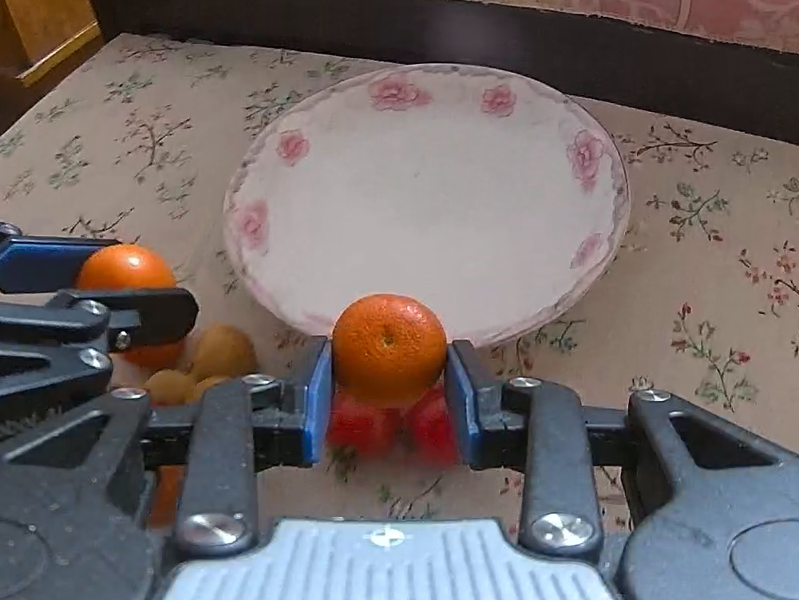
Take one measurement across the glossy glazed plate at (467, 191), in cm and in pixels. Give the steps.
Actual span ≈ 17.9 cm
Edges: (227, 189), (628, 216)
Span in the image = √((628 − 227)² + (216 − 189)²) = 402 px
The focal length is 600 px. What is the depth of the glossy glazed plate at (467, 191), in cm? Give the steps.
Distance = focal length × actual span ÷ span in the image = 600 × 17.9 ÷ 402 = 26.7 cm
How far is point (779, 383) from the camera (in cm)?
20.0
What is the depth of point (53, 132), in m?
0.385
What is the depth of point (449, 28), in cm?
35.4
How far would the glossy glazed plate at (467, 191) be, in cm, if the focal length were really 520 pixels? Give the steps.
Distance = focal length × actual span ÷ span in the image = 520 × 17.9 ÷ 402 = 23.2 cm
